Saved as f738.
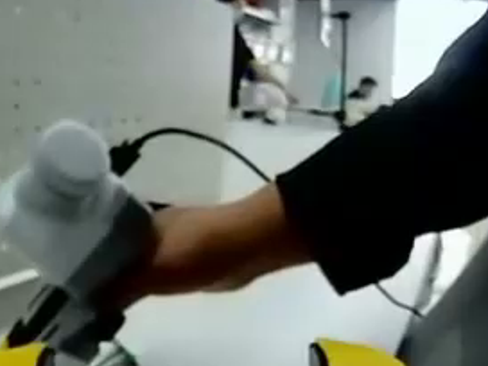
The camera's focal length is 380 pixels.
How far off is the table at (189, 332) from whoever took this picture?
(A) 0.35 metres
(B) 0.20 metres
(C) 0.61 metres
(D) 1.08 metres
(A)
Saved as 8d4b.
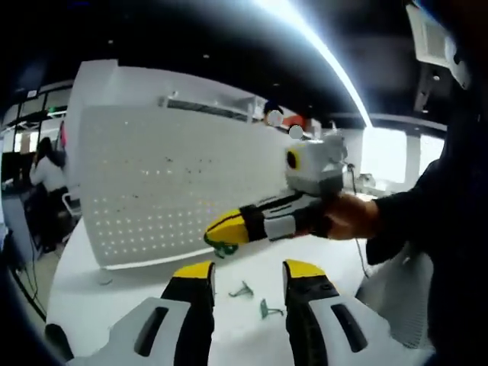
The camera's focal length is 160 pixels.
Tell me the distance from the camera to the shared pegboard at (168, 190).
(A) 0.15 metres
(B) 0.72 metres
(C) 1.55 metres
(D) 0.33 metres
(D)
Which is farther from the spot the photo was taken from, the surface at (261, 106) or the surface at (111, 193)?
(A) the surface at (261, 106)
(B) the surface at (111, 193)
(A)
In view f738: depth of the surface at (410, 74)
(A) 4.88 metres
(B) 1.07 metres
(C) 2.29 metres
(A)
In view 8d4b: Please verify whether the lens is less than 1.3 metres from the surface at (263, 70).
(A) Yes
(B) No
(B)
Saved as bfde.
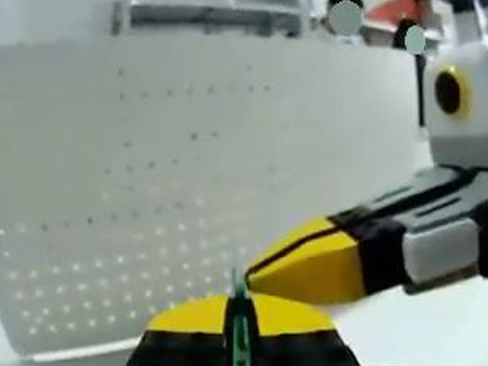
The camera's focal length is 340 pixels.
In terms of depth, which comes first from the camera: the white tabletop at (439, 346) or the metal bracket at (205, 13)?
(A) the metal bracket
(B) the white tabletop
(B)
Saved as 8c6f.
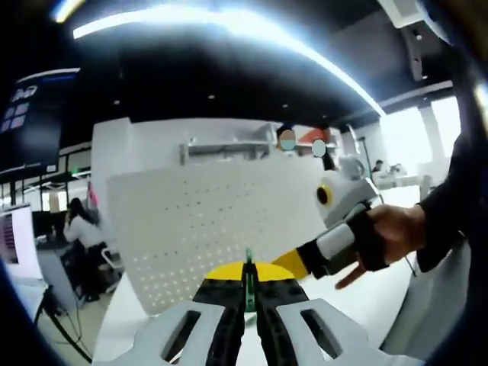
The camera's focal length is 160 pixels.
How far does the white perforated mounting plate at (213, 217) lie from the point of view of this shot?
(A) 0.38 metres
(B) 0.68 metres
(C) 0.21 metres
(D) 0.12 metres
(A)
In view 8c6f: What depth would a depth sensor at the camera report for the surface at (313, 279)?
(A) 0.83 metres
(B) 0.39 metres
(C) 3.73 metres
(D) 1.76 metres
(B)
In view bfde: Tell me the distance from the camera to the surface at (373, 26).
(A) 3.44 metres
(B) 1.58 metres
(A)
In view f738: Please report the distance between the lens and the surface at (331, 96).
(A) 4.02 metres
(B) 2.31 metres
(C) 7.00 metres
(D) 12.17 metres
(B)
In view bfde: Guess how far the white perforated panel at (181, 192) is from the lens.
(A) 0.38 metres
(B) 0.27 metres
(A)
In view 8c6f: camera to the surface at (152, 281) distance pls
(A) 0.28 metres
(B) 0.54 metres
(A)
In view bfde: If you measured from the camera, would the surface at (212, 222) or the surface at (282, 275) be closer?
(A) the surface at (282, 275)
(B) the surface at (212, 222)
(A)
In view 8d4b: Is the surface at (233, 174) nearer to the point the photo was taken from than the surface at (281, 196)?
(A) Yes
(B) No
(B)
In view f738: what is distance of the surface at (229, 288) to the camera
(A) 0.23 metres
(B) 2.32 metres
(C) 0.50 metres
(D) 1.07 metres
(A)
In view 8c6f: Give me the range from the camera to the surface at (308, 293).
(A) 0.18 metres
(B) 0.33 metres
(B)
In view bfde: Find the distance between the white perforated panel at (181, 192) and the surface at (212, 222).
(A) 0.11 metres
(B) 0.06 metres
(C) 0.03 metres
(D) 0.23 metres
(B)
